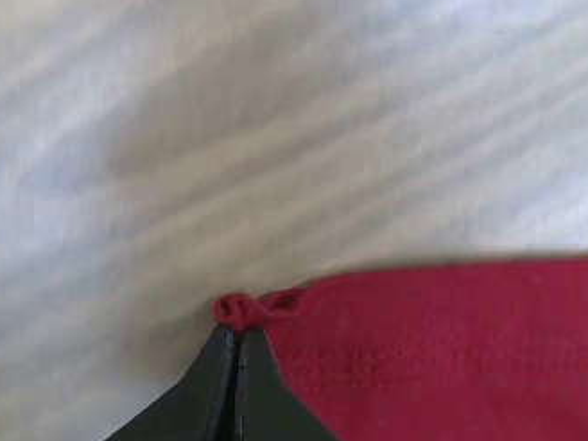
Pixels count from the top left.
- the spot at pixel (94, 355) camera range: 6.0in
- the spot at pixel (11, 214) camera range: 5.6in
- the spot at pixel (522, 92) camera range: 5.8in
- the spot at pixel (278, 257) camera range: 5.9in
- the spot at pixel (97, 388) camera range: 6.0in
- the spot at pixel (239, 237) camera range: 5.9in
